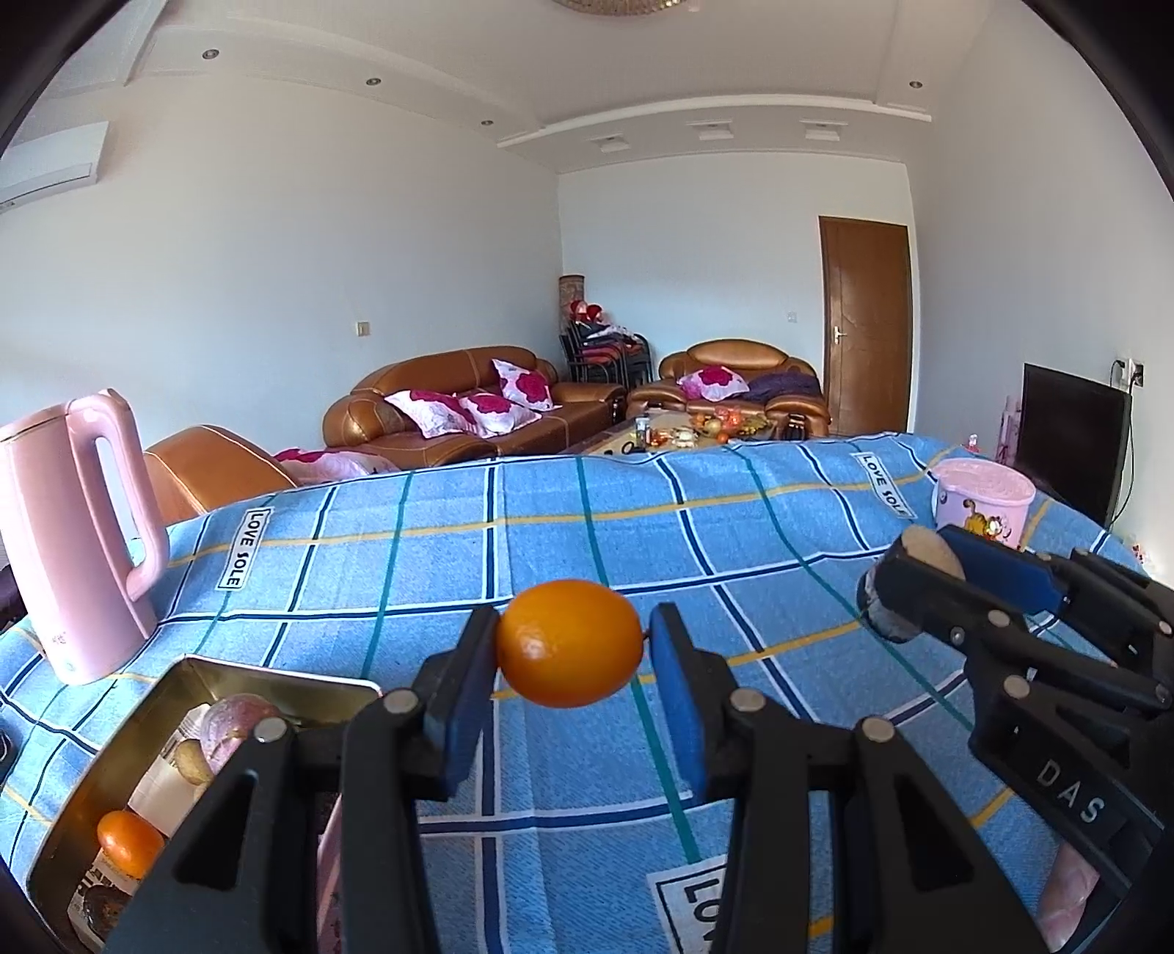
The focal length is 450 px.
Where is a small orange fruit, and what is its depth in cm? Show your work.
Location: (569, 637)
Endpoints: (497, 643), (643, 643)
Span in pixels = 643 - 497 = 146 px
Physical span ≈ 3.7 cm
Depth = focal length × physical span / span in pixels = 450 × 3.7 / 146 = 11.4 cm
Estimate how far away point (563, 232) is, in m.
4.099
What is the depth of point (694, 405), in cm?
298.7
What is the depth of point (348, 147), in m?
1.898
